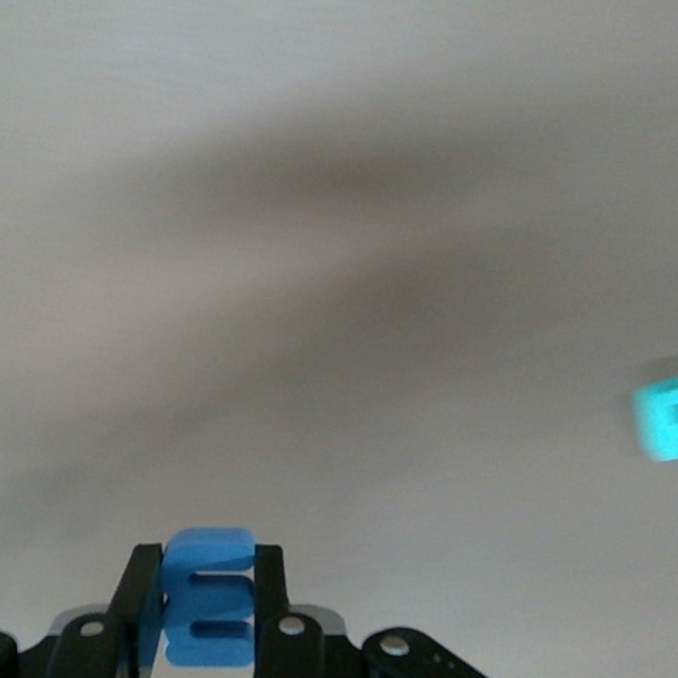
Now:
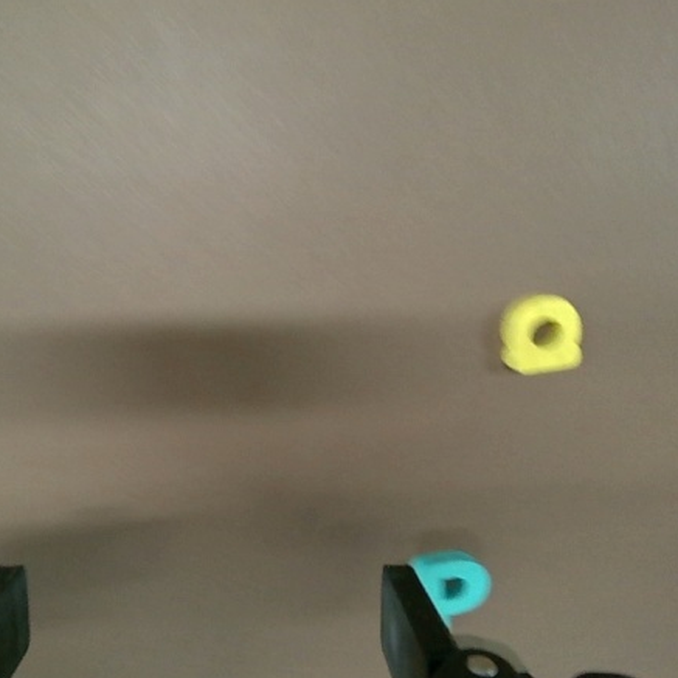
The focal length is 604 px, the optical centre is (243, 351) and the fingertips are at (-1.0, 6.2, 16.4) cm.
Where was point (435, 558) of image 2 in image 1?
[666, 386]
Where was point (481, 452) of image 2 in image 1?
out of view
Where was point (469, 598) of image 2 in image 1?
out of view
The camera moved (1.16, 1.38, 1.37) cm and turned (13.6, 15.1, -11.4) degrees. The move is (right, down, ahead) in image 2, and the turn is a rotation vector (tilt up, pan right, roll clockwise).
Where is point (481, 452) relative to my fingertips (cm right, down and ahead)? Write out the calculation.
In image 1: out of view, so can't triangulate
Depth ≈ 21.8 cm
Right of the camera = (x − centre x) × depth / focal length = (481 − 243) × 21.8 / 604 = 8.6 cm
Down from the camera = (y − centre y) × depth / focal length = (452 − 351) × 21.8 / 604 = 3.6 cm
Offset = (right, down, depth) − fingertips = (8.6, 3.6, 21.8) − (-1.0, 6.2, 16.4) = (9.6, -2.6, 5.4) cm
Between the fingers? no
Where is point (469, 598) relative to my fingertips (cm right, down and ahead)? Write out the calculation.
In image 1: out of view, so can't triangulate
Depth ≈ 22.0 cm
Right of the camera = (x − centre x) × depth / focal length = (469 − 243) × 22.0 / 604 = 8.2 cm
Down from the camera = (y − centre y) × depth / focal length = (598 − 351) × 22.0 / 604 = 9.0 cm
Offset = (right, down, depth) − fingertips = (8.2, 9.0, 22.0) − (-1.0, 6.2, 16.4) = (9.2, 2.8, 5.6) cm
Between the fingers? no
